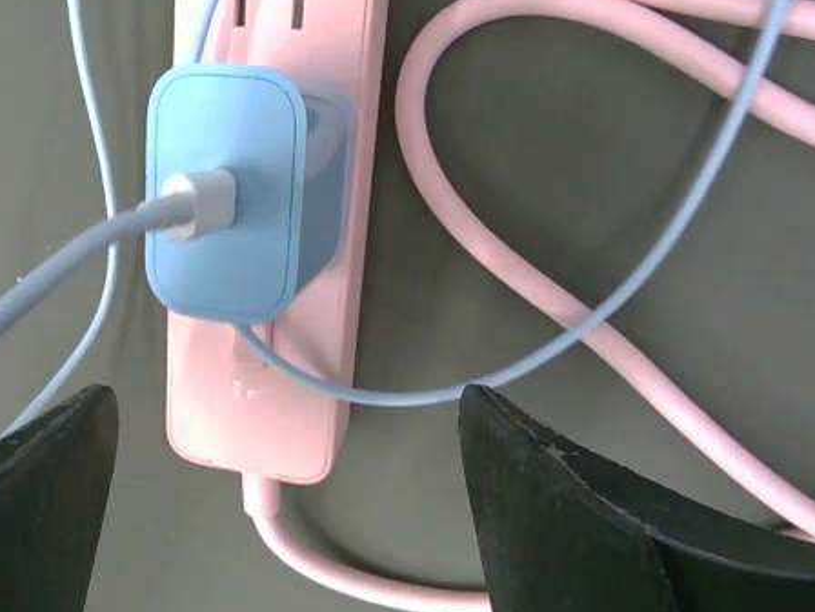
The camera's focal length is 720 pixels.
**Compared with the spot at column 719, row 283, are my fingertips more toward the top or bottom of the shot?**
Bottom

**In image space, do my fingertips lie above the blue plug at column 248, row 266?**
No

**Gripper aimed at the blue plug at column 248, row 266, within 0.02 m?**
No

